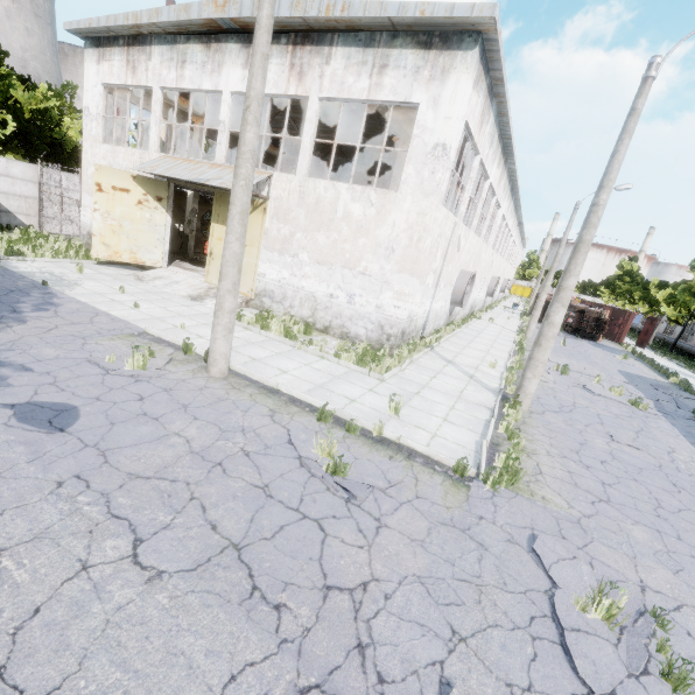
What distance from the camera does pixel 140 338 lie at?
31.3ft

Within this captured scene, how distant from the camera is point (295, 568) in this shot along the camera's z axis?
162 inches

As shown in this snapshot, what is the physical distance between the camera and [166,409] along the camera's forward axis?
659 cm

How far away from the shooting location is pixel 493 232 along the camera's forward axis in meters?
27.1

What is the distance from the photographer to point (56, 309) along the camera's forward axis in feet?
33.4

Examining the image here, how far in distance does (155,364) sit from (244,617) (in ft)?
20.4

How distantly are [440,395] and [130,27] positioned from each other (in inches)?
778

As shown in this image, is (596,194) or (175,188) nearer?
(596,194)

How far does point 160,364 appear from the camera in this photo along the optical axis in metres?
8.25

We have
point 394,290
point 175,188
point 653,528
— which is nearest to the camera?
point 653,528

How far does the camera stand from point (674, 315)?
3375cm

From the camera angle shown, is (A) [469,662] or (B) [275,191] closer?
(A) [469,662]

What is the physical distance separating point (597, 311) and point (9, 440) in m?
37.6

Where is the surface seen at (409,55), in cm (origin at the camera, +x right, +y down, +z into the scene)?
(190, -897, 1164)

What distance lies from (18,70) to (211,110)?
68505 mm

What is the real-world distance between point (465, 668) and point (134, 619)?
308 centimetres

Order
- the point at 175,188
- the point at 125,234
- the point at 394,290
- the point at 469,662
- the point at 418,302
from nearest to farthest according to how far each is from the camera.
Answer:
the point at 469,662 < the point at 394,290 < the point at 418,302 < the point at 125,234 < the point at 175,188

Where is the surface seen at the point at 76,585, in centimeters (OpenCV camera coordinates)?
(-252, 221, 336)

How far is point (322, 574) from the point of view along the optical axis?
4121 millimetres

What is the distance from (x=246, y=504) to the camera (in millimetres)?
4861

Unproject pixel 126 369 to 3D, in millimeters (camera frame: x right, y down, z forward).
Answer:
(-4627, 455, 7672)

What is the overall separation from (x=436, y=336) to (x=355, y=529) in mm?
14067

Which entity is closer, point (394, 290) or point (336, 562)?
point (336, 562)
